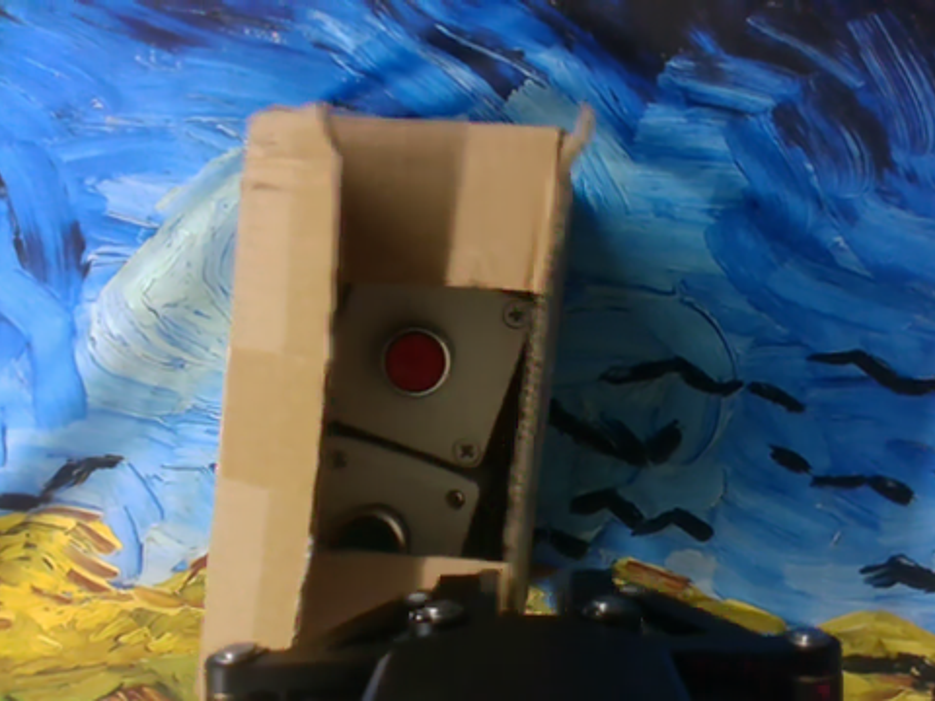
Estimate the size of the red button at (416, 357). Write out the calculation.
True span ~ 2.5 cm
Endpoints: (416, 330), (416, 394)
Apparent span = 394 - 330 = 64 px
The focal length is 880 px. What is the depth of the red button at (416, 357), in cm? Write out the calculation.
Depth = focal length * true span / apparent span = 880 * 2.5 / 64 = 34.4 cm
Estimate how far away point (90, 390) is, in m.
0.426
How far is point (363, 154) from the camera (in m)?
0.304
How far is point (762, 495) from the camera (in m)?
0.430
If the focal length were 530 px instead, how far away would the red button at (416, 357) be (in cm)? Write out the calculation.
Depth = focal length * true span / apparent span = 530 * 2.5 / 64 = 20.7 cm
